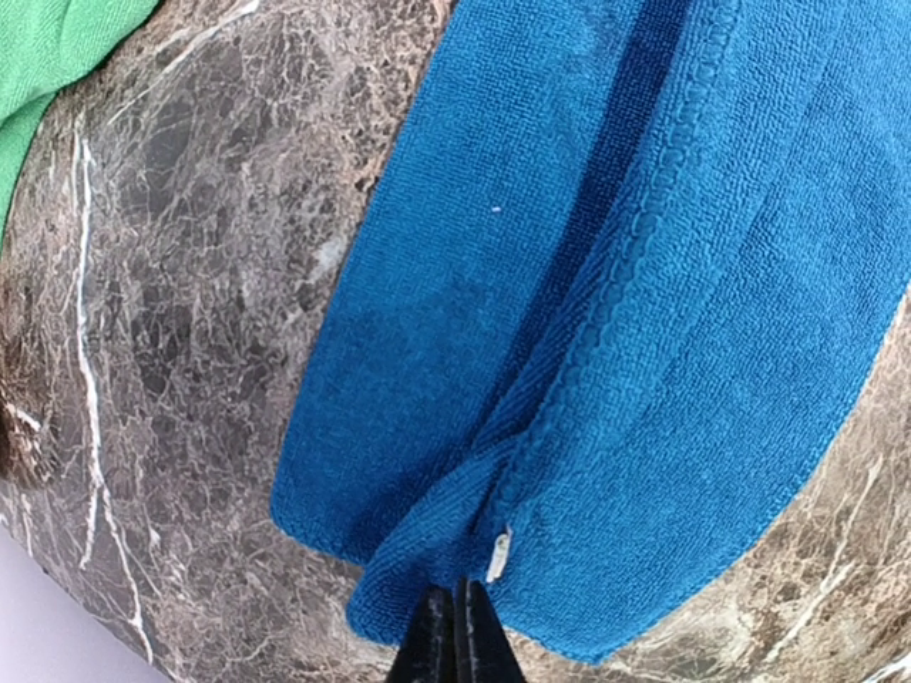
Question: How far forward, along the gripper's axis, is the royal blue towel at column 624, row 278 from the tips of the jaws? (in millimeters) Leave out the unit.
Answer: 31

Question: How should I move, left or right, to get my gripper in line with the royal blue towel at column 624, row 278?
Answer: right

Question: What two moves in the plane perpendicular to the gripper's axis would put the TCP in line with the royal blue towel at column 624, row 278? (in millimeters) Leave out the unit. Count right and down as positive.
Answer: 35, -60

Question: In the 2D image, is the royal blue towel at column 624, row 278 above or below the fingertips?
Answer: above

